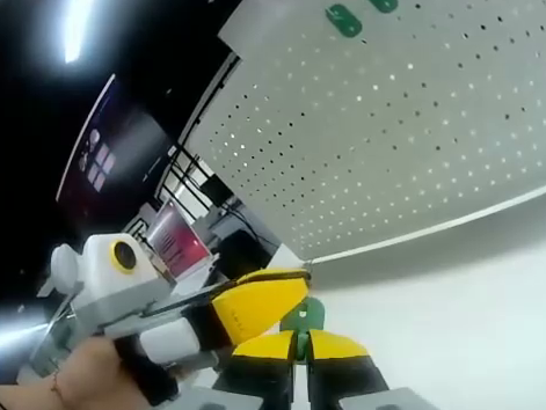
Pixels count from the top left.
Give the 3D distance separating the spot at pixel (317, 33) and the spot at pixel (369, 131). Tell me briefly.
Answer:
Roughly 140 mm.
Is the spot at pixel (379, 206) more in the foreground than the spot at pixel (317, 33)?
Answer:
No
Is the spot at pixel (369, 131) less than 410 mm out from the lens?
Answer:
Yes
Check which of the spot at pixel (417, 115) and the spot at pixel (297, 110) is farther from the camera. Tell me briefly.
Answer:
The more distant is the spot at pixel (297, 110).
